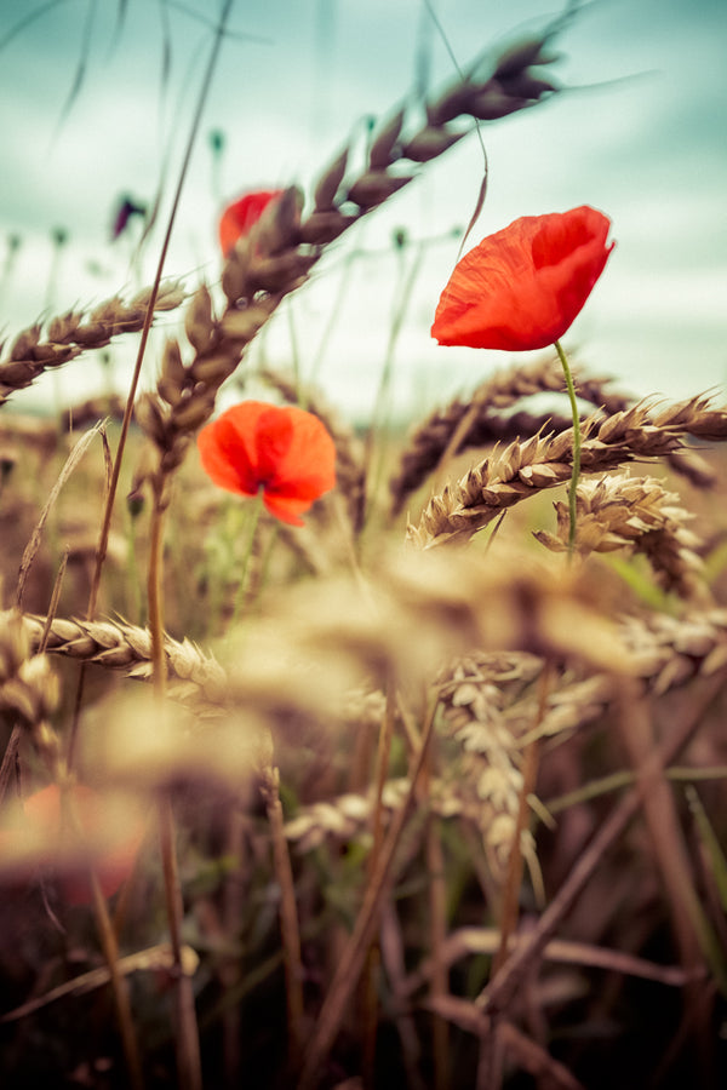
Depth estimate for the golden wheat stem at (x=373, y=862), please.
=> 28.4 centimetres.
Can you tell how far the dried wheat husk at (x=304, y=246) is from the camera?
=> 16.8 centimetres.
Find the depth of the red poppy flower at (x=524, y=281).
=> 22.2 centimetres.
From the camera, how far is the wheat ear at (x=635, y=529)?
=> 22.0 centimetres.
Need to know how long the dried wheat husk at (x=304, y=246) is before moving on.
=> 11.3 centimetres.
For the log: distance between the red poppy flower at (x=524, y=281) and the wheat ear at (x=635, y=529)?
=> 7.6 centimetres.
